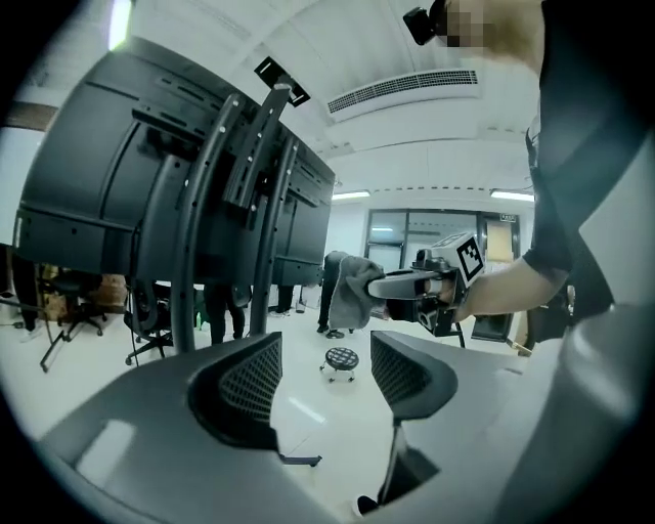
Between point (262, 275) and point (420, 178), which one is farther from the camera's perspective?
point (420, 178)

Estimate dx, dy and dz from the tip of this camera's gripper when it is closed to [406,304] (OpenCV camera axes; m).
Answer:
(0.120, 0.020, 0.114)

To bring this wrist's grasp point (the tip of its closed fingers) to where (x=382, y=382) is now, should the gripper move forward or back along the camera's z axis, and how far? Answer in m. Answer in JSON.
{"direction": "back", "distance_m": 0.037}

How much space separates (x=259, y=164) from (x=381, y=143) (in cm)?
181.8

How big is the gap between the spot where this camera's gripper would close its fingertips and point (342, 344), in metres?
2.256

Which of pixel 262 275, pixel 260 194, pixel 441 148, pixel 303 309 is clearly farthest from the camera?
pixel 303 309

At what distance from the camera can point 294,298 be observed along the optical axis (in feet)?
11.447

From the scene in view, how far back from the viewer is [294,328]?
2.351 meters

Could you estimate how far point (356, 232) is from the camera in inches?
151.64

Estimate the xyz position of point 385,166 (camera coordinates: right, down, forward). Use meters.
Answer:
(1.061, -1.654, 2.432)

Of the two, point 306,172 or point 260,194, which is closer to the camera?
point 260,194

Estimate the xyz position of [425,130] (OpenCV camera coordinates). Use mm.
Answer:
(1034, -1339, 1171)

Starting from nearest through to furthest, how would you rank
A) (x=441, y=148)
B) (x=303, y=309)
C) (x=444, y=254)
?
(x=444, y=254)
(x=441, y=148)
(x=303, y=309)

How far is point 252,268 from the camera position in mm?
484

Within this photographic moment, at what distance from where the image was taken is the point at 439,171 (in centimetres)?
214.2

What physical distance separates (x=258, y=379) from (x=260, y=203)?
517 millimetres

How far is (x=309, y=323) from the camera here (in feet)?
8.609

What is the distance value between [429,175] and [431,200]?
74.3cm

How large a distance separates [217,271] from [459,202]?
158.64 inches

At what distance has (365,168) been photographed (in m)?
2.600

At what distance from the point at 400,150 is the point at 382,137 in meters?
0.691

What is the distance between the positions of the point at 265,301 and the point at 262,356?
0.390 m

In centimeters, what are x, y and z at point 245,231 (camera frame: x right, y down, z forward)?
(-25.3, -8.4, 45.0)

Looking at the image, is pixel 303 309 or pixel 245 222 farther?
pixel 303 309

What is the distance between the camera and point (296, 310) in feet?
10.567

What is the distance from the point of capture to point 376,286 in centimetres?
18.9

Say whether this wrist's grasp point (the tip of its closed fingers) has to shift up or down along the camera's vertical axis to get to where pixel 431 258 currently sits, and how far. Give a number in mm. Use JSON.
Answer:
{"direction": "up", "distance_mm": 54}
